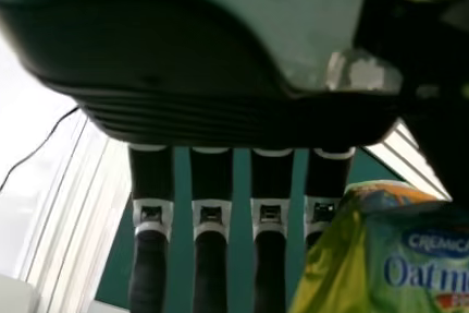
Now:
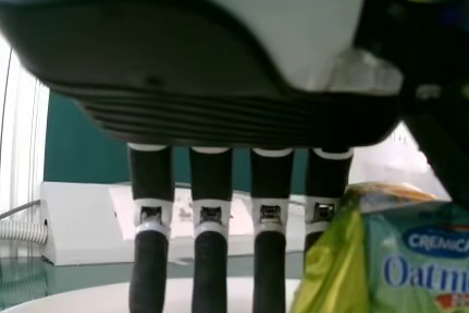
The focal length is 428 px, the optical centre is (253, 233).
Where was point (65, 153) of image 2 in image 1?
[119, 278]
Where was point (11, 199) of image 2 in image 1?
[61, 308]
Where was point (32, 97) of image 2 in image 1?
[101, 219]
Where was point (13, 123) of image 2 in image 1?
[79, 239]
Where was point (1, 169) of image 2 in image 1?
[59, 278]
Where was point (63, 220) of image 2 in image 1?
out of view
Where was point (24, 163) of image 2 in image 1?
[80, 277]
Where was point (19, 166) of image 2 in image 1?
[75, 279]
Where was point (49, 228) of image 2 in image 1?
out of view
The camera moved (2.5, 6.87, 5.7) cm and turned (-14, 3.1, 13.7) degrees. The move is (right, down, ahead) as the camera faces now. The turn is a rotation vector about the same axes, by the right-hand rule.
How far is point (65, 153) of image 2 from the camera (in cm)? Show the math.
Same point in image 1: (119, 278)
Lens distortion: too large to triangulate
Estimated depth: about 48.0 cm
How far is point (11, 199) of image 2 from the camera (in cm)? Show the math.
Same point in image 1: (61, 308)
Lens distortion: too large to triangulate
Estimated depth: about 44.4 cm
